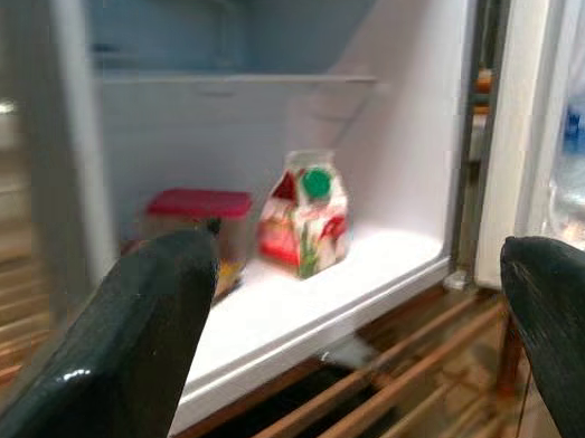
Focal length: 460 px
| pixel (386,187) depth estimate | 54.3 centimeters. |
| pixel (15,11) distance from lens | 19.4 centimeters. |
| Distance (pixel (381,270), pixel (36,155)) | 34.2 centimeters. |
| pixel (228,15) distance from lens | 64.2 centimeters. |
